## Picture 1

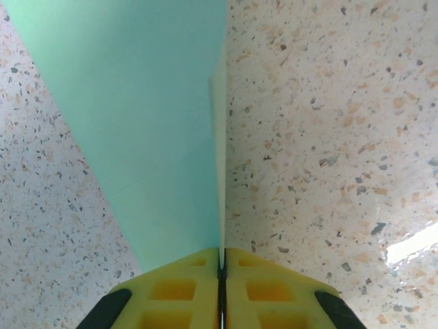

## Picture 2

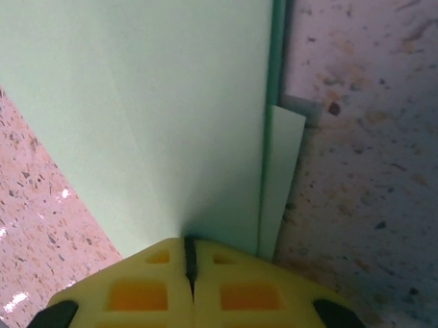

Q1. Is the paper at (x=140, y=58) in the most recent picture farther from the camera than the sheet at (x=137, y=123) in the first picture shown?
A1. Nope.

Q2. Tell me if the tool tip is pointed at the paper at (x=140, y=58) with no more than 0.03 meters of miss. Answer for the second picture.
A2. Nope.

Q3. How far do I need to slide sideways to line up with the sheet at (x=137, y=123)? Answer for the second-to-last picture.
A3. Left 0.036 meters.

